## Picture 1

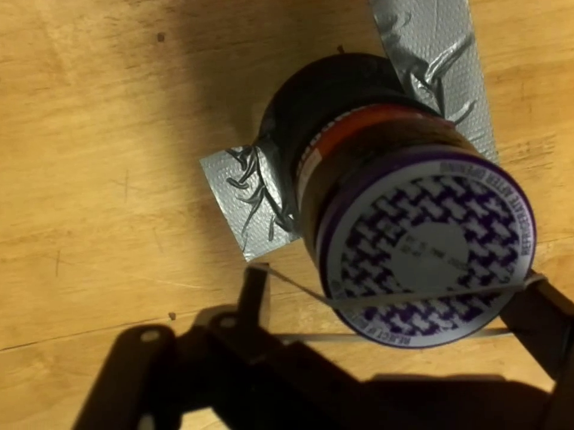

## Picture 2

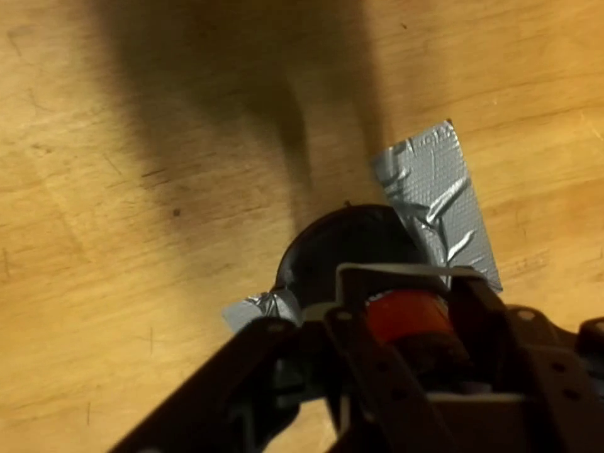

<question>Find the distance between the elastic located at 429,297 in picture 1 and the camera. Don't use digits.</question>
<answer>thirteen centimetres</answer>
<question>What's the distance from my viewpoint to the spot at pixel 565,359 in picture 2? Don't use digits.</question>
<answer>ten centimetres</answer>
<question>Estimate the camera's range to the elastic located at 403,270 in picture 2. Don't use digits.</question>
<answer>twenty-two centimetres</answer>
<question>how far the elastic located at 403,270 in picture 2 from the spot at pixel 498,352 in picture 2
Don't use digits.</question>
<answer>nine centimetres</answer>
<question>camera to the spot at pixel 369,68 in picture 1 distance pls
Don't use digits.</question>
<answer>twenty-three centimetres</answer>
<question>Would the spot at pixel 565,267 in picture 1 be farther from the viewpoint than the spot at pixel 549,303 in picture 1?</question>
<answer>yes</answer>
